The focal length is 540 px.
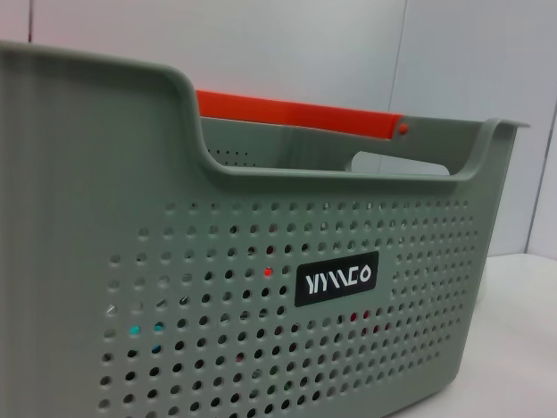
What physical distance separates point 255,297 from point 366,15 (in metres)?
0.442

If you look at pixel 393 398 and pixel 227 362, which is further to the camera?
pixel 393 398

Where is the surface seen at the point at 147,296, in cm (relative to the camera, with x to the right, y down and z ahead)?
(-5.3, 3.6, 22.0)

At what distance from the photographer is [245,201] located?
0.771 ft

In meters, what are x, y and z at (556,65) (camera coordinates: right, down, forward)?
(0.418, -0.216, 0.832)

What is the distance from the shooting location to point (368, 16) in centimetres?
60.0

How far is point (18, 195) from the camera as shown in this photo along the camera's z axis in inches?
7.36

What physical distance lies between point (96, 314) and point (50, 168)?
0.194ft

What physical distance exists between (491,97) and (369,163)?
230 mm

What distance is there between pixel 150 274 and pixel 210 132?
11.89 inches

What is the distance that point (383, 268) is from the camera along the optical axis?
0.301 m

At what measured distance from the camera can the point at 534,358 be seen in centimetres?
48.1

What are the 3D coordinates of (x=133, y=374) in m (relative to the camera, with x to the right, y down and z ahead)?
(-0.061, 0.070, 0.228)

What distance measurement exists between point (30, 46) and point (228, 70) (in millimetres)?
352

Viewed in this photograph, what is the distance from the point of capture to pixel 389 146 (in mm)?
485

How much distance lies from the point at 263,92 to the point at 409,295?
295 millimetres

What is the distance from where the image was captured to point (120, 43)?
0.454 meters

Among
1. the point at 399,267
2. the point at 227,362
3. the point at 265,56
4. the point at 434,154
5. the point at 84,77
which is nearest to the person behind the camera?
the point at 84,77

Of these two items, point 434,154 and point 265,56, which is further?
point 265,56

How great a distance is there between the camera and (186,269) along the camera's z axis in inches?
8.95

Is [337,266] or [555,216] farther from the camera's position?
[555,216]

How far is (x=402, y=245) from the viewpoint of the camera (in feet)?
1.010

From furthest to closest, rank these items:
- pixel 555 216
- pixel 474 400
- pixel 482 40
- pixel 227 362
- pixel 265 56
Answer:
pixel 555 216
pixel 482 40
pixel 265 56
pixel 474 400
pixel 227 362
